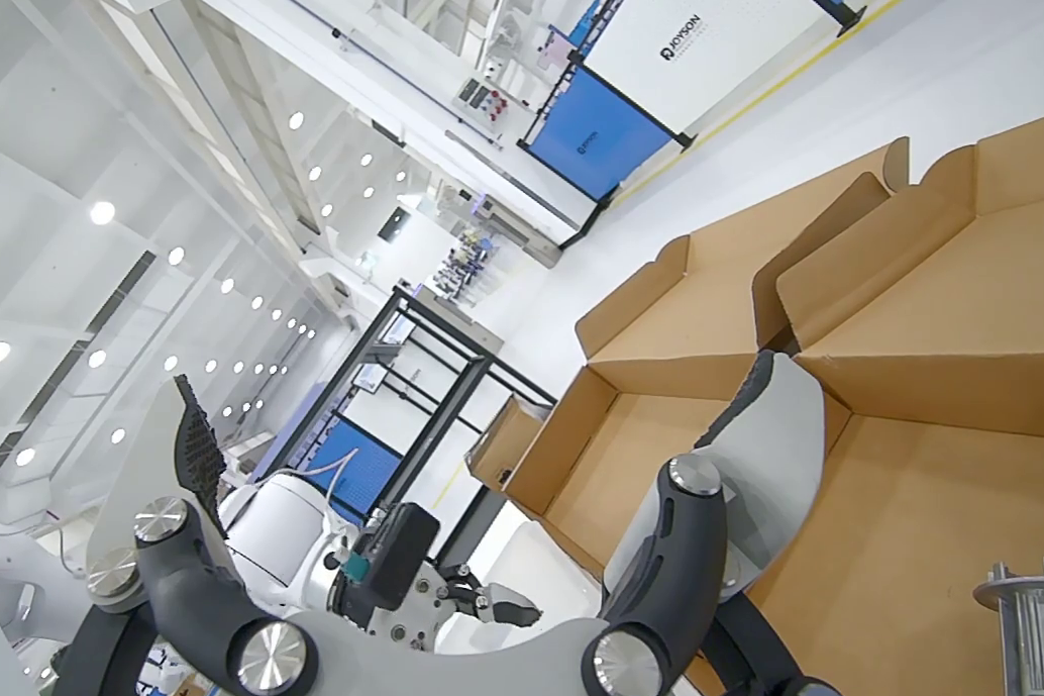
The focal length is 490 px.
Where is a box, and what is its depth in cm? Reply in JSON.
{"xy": [491, 460], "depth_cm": 160.1}
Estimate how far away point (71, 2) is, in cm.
250.7
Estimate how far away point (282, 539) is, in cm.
44.0
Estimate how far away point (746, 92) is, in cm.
331.2
